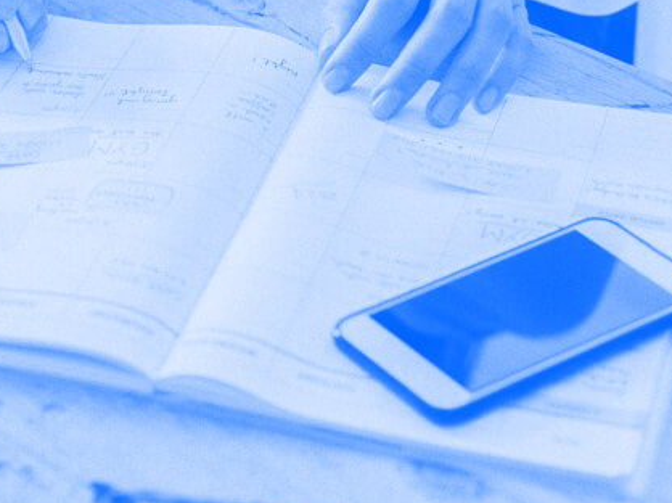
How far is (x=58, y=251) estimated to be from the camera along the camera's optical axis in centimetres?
67

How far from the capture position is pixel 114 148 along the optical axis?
740 millimetres

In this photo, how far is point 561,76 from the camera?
85cm

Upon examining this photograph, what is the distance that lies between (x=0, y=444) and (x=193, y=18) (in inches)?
13.8

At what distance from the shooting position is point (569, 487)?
23.9 inches

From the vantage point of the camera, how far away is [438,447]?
0.61 metres

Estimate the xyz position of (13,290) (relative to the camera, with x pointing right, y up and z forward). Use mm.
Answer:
(-135, -17, 649)

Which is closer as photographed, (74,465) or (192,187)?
(74,465)

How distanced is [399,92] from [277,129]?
7 cm

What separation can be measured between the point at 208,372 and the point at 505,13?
33cm

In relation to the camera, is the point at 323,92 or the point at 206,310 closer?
the point at 206,310

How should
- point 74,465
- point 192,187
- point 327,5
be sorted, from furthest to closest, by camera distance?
point 327,5 → point 192,187 → point 74,465

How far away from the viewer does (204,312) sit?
65 centimetres

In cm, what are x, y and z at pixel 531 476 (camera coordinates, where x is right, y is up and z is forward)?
(7, -8, 61)

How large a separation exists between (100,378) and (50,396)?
21mm

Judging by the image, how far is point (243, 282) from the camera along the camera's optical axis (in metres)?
0.66

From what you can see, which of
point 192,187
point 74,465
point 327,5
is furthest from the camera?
point 327,5

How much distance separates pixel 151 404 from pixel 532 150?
10.1 inches

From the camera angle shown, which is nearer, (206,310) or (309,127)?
(206,310)

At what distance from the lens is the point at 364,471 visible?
0.60 m

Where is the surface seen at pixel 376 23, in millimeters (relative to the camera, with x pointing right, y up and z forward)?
(22, 119, 815)

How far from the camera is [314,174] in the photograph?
73 cm

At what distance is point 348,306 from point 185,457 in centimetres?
11
